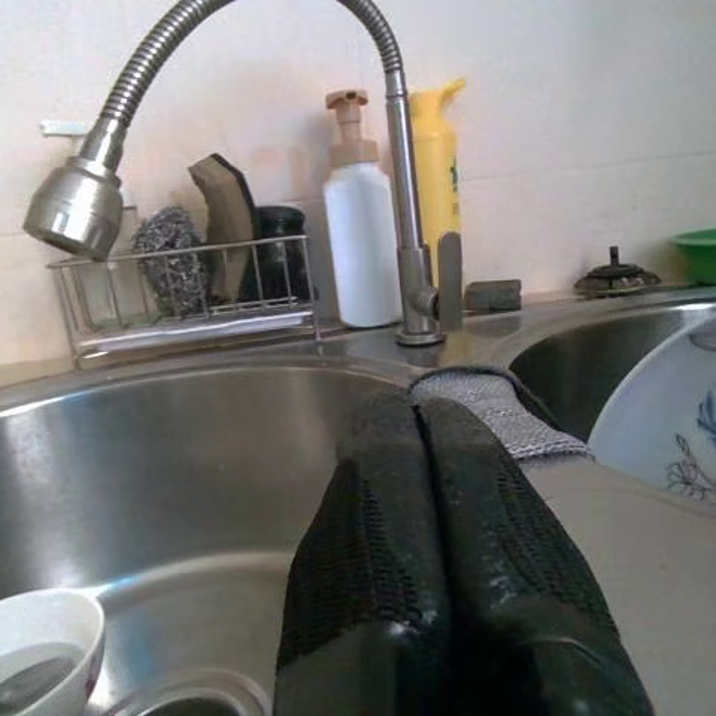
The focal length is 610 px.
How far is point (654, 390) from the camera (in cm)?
31.3
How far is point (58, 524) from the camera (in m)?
0.438
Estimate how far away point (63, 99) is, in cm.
49.9
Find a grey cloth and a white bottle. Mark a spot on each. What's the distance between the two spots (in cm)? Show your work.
Grey cloth: pixel (494, 396), depth ≈ 31.9 cm
White bottle: pixel (358, 197), depth ≈ 49.0 cm
Gap across the image ≈ 16.8 cm
Depth gap = 49.0 − 31.9 = 17.1 cm
Distance = √(gap across the image² + depth gap²) = √(16.8² + 17.1²) = 24.0 cm
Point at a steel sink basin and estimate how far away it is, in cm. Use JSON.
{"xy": [158, 488], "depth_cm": 46.7}
